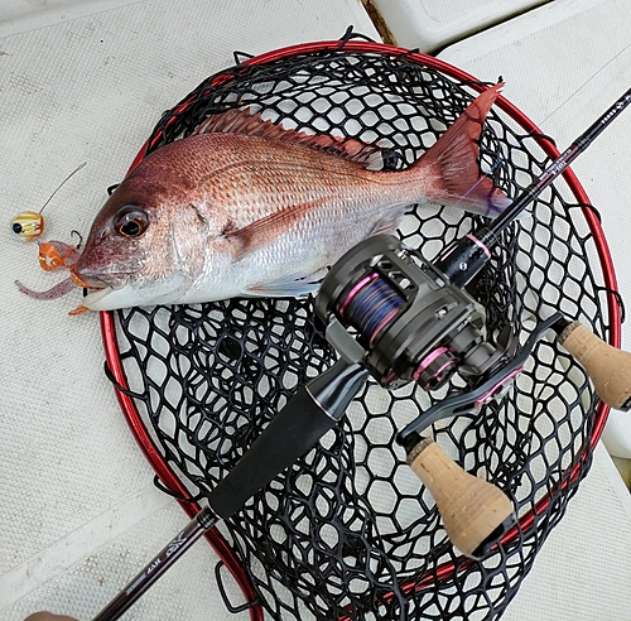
Q: Say how far the baitcasting reel at (406, 318) is from the pink fish body at (264, 210). Answer in a sentence.
A: A straight line from the baitcasting reel at (406, 318) to the pink fish body at (264, 210) would be 15.5 cm long.
Q: How wide does the pink fish body at (264, 210) measure? Answer in a sentence.
A: To grasp the pink fish body at (264, 210), the gripper must open about 10.8 cm.
Q: Give me the depth of the baitcasting reel at (406, 318). Answer in a sentence.
A: The depth of the baitcasting reel at (406, 318) is 45.4 cm.
